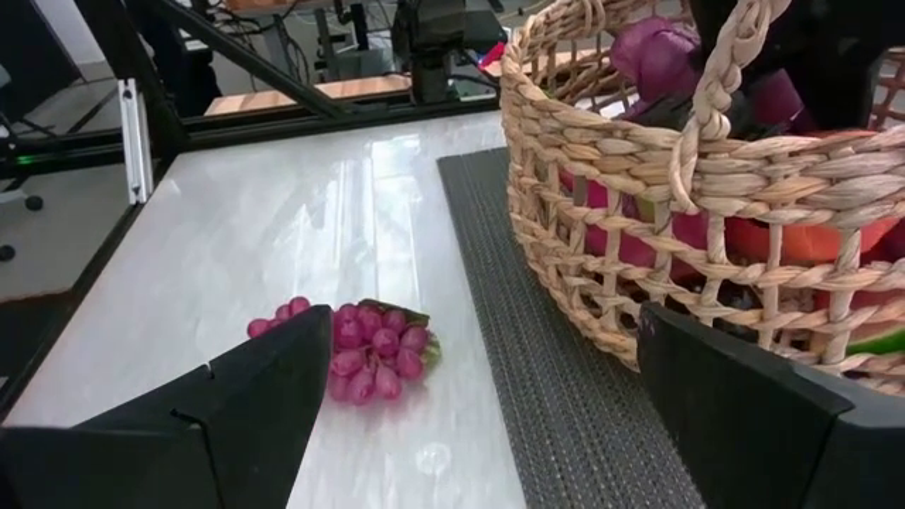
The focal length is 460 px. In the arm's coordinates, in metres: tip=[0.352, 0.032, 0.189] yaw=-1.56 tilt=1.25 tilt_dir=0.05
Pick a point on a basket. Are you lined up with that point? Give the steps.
Basket: pixel (781, 181)
Spot straight below the gripper: below the picture
Offset right in the picture ≈ 0.107 m
Offset up in the picture ≈ 0.068 m
Picture right, in the arm's axes = (cos(yaw), sin(yaw)) = (cos(-1.56), sin(-1.56)) = (0.011, -1.000)
Picture up, in the arm's axes = (-sin(yaw), cos(yaw)) = (1.000, 0.011)
Move = offset right * picture right + offset up * picture up = 0.107 * (0.011, -1.000) + 0.068 * (1.000, 0.011) = (0.069, -0.106) m
New position = tip + move = (0.352, 0.032) + (0.069, -0.106) = (0.421, -0.074) m
Length of the move = sqrt(0.069^2 + (-0.106)^2) = 0.126 m
Lined up (within 0.02 m)? 0.126 >= 0.02, so no
